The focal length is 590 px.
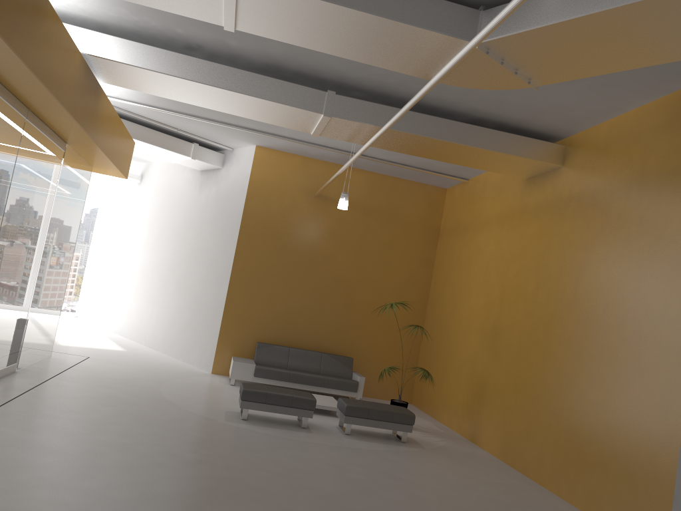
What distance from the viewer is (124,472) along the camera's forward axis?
4.95m

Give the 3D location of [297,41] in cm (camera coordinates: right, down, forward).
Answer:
(-41, -205, 566)

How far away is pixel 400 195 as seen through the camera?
1214cm

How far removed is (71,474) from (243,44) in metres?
4.87

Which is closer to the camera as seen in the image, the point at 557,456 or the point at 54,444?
the point at 54,444

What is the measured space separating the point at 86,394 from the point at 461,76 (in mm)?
5982

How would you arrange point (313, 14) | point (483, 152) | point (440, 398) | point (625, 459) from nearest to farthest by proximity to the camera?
1. point (313, 14)
2. point (625, 459)
3. point (483, 152)
4. point (440, 398)

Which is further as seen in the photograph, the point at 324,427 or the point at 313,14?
the point at 324,427

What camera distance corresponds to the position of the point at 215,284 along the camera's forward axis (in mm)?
11747

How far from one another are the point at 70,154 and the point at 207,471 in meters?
5.57

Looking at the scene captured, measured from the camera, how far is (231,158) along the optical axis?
12.2 metres

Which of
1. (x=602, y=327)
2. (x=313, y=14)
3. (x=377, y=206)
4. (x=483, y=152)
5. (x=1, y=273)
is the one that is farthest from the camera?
(x=377, y=206)

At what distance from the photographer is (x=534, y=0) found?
185 inches

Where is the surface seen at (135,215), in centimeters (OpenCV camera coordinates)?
(-539, -106, 1549)

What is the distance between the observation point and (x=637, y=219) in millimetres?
6331

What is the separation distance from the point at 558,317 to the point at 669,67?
10.4ft

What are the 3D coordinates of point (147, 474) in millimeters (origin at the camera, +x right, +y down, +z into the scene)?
(-1635, 1860, 5007)

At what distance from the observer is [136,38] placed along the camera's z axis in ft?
24.1

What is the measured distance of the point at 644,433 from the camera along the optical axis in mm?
5640

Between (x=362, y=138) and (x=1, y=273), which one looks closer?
(x=1, y=273)

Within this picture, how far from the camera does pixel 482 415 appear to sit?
29.2 ft

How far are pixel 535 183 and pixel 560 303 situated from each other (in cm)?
207

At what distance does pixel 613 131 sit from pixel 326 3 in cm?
408
